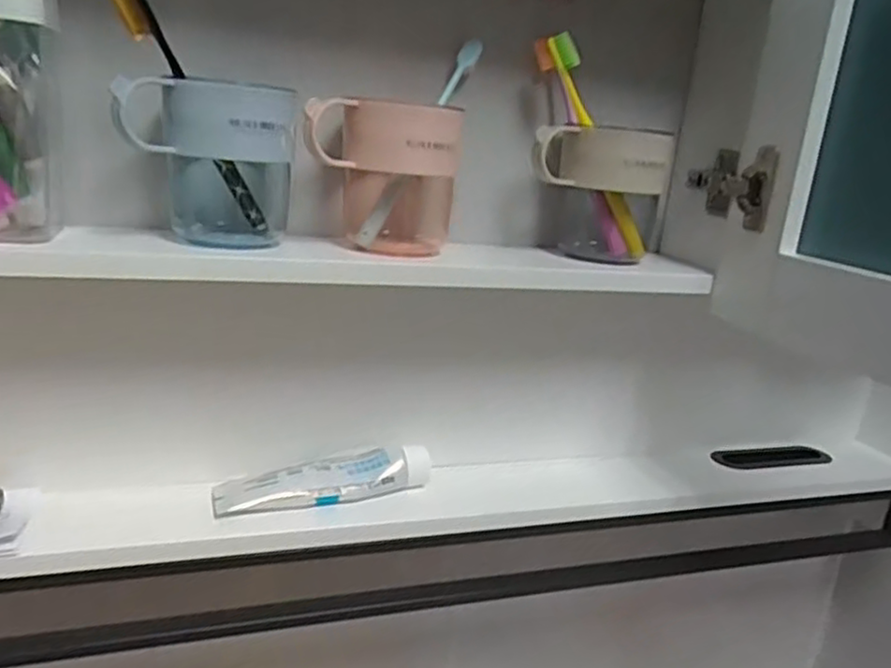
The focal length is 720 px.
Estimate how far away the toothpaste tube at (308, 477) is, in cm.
55.1
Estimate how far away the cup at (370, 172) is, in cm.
50.6
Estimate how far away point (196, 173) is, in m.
0.440
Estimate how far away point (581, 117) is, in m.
0.546
